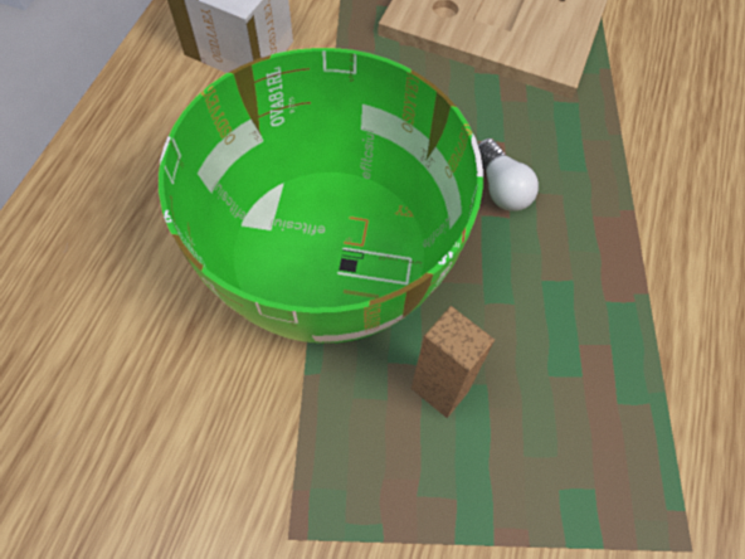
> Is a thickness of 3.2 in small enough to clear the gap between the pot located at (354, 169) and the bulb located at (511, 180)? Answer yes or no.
No.
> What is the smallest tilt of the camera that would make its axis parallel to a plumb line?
About 26°.
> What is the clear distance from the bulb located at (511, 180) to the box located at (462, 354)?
About 4.4 in.
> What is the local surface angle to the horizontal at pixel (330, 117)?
About 77°.
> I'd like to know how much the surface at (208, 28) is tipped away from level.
About 90°.
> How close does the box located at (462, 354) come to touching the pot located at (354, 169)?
About 0.6 in.
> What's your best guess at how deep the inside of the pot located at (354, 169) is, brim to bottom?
About 3.5 in.
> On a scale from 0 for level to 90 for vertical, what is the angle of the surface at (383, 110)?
About 80°.
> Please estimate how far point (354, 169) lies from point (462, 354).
About 7.1 in.
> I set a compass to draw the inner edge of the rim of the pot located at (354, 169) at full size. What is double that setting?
About 6.2 in.
